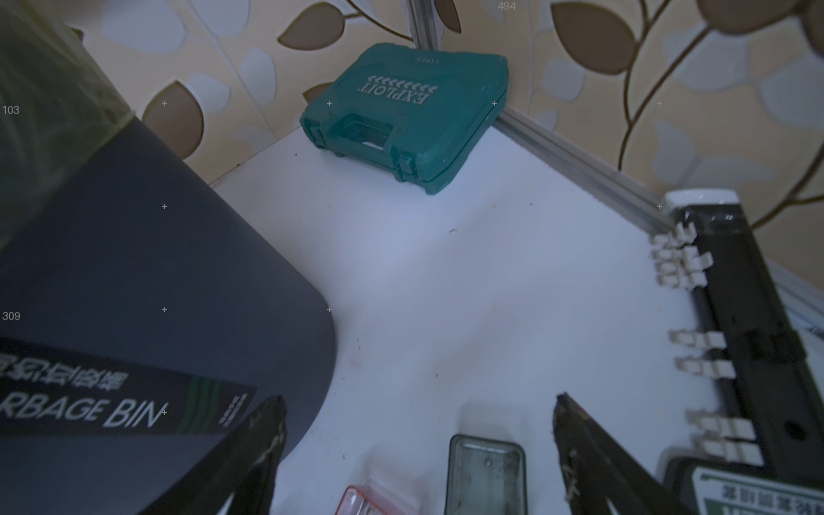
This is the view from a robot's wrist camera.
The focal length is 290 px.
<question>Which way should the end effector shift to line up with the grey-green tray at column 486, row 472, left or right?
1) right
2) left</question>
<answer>1</answer>
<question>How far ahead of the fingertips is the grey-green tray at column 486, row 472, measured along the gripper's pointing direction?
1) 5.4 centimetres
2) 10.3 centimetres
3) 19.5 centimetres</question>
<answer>1</answer>
